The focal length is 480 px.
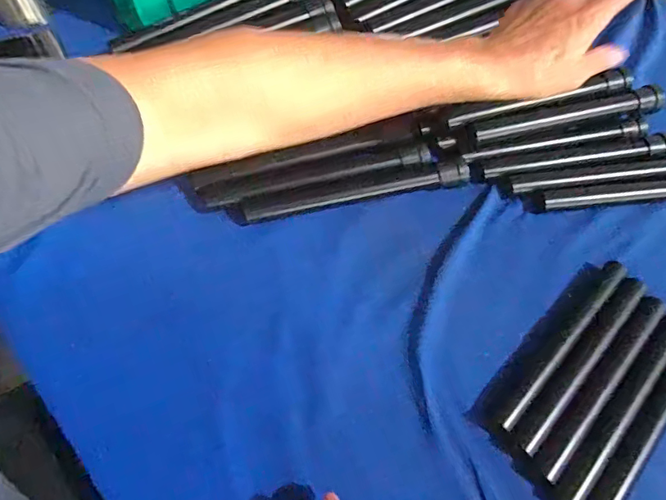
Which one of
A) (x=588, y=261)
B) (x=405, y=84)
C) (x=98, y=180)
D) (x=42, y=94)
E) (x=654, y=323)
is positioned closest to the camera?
(x=42, y=94)

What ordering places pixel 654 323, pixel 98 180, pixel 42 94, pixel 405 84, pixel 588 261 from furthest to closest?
1. pixel 588 261
2. pixel 654 323
3. pixel 405 84
4. pixel 98 180
5. pixel 42 94

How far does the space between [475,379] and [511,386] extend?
32mm

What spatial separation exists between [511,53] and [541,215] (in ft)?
0.66

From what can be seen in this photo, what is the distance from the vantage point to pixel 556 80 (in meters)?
0.39

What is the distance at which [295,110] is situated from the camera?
329 millimetres

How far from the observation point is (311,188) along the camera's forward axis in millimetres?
508

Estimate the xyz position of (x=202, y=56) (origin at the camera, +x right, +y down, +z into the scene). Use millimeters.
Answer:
(-80, -120, 303)

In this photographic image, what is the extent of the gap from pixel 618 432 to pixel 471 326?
0.15 metres

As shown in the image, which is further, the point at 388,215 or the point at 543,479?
the point at 388,215

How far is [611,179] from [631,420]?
10.62 inches

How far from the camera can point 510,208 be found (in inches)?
20.34

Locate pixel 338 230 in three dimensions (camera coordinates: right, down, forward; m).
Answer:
(0.007, -0.020, 0.501)

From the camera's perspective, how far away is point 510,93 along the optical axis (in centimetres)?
39.2

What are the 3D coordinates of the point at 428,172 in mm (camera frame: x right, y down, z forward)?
(105, -84, 511)

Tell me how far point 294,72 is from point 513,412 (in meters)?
0.33

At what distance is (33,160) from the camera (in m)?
0.23

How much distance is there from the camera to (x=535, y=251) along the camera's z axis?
49.9 centimetres

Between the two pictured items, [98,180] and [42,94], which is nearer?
[42,94]

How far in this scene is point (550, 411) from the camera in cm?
39.9

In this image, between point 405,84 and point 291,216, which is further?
point 291,216

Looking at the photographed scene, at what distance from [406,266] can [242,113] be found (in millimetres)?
244

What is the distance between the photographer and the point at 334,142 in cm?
52.7
